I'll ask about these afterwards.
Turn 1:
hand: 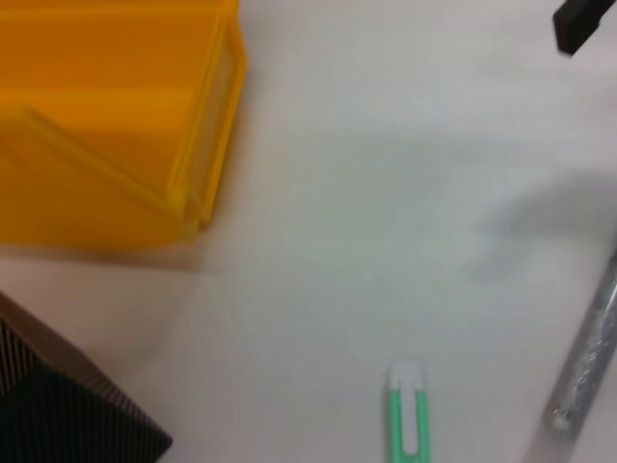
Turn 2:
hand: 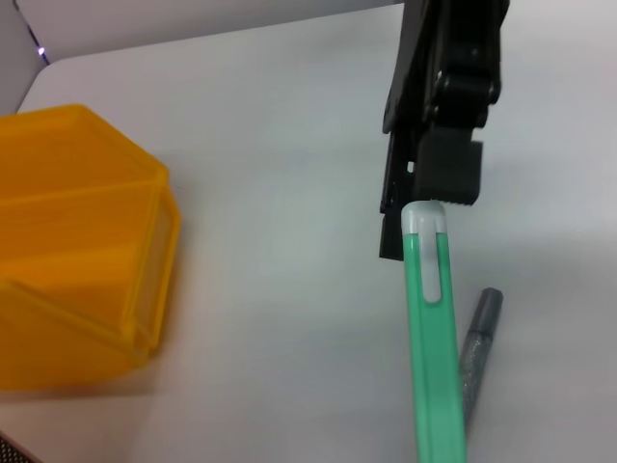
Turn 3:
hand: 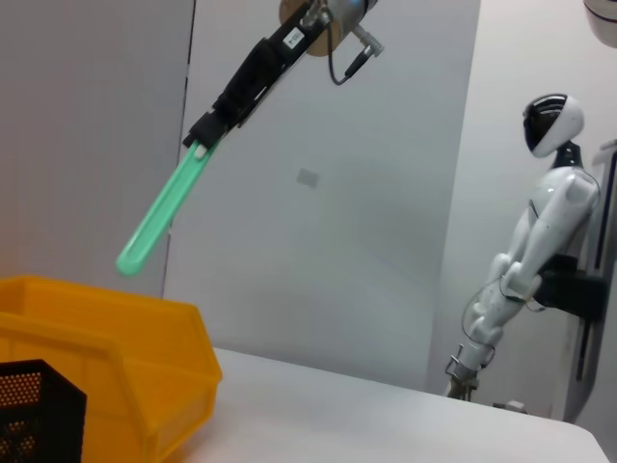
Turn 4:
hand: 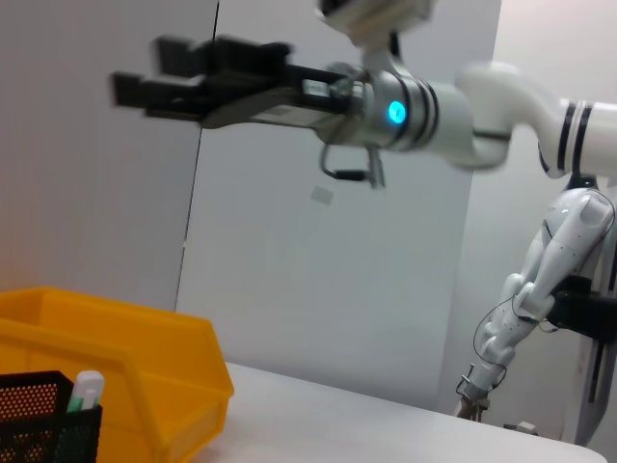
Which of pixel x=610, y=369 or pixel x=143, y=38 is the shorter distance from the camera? pixel x=143, y=38
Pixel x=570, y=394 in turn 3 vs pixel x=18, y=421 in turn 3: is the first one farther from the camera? yep
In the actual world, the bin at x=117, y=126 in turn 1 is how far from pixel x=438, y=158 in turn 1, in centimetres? 18.8 cm
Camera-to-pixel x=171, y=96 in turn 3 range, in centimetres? 82.6 cm
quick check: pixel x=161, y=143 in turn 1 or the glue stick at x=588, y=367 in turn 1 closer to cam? the glue stick at x=588, y=367 in turn 1
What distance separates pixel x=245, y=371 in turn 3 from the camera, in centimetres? 75.4 cm
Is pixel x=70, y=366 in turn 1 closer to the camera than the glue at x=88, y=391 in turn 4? yep
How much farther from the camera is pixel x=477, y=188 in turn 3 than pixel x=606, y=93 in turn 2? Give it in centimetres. 197.6 cm
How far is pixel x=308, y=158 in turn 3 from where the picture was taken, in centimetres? 82.6 cm
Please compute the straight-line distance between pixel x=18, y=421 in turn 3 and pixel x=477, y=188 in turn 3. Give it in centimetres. 232.1 cm
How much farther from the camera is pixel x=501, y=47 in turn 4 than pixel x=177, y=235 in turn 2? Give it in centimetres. 192.2 cm
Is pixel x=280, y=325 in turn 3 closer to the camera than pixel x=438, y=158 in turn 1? nope
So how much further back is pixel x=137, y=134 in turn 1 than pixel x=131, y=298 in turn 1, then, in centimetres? 5.4 cm
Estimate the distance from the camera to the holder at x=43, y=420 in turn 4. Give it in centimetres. 30.7 cm
